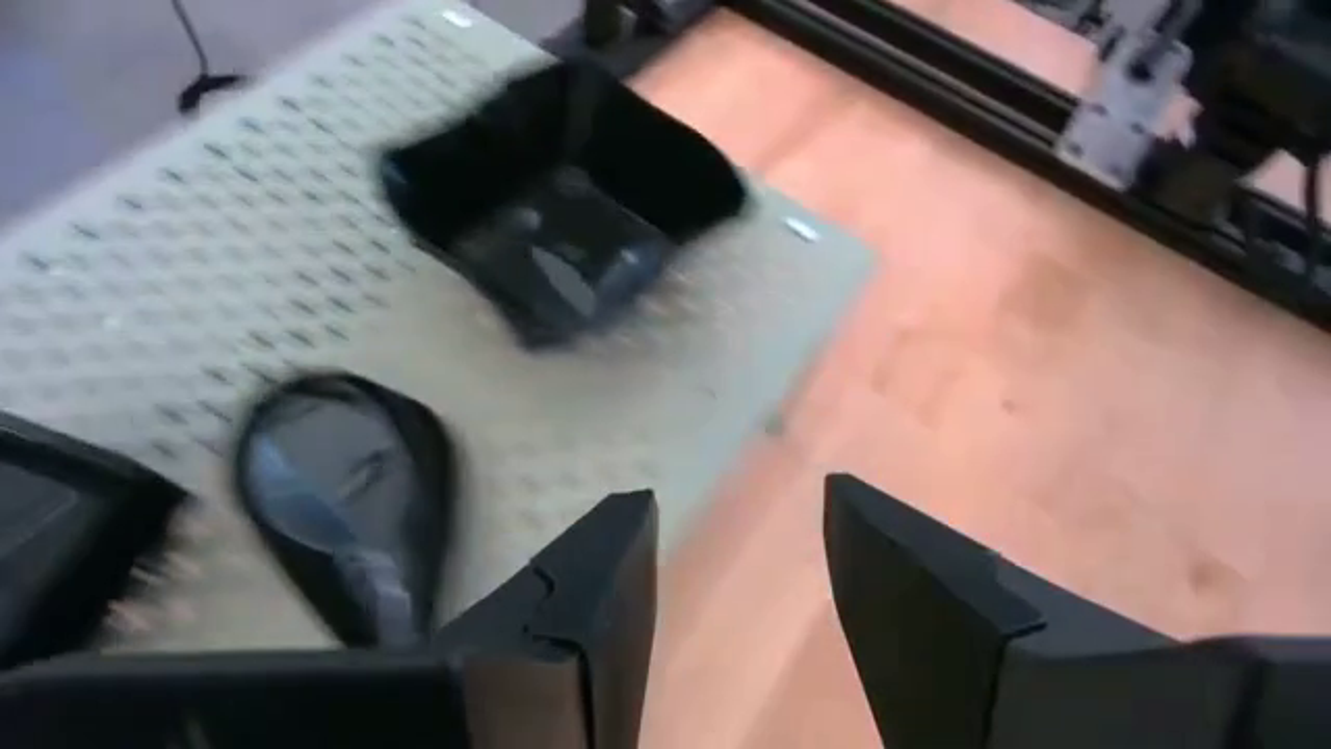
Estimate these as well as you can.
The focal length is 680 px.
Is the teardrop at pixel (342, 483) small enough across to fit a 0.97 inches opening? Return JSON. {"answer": false}
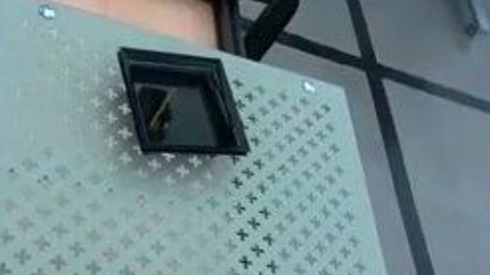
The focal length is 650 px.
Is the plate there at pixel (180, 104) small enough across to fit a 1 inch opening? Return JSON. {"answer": false}
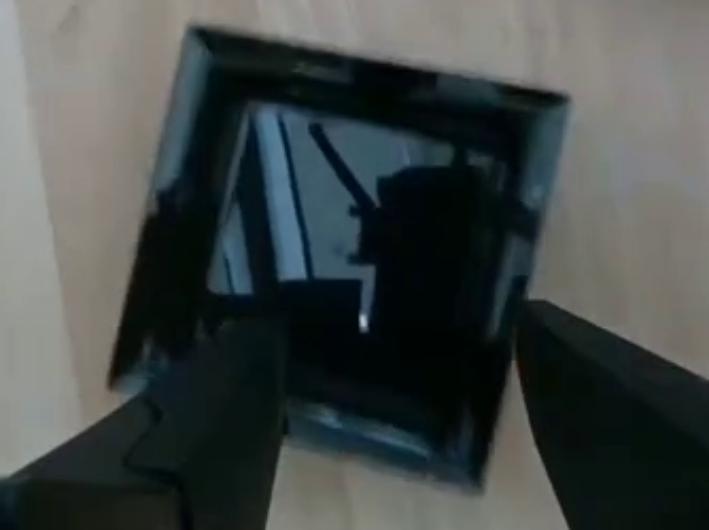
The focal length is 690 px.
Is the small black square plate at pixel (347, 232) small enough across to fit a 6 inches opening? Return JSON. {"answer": true}
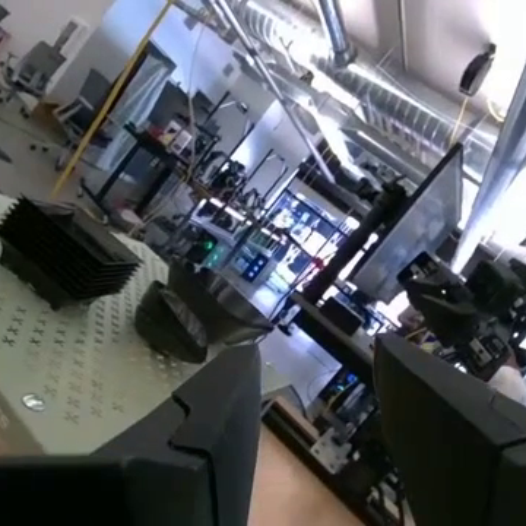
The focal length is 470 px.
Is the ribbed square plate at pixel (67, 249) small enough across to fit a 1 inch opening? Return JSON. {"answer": false}
